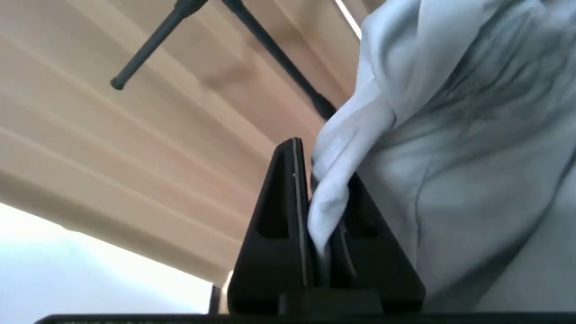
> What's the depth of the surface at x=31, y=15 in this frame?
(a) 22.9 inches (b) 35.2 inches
a
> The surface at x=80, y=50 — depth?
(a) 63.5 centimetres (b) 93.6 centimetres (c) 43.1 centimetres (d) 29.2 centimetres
a
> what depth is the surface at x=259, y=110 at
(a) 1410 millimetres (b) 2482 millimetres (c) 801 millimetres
c
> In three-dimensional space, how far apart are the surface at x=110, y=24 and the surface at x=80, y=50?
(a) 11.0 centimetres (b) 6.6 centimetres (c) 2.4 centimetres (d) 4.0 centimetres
a
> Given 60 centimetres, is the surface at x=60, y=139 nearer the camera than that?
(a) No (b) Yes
a
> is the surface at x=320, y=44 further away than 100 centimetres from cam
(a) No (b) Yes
a
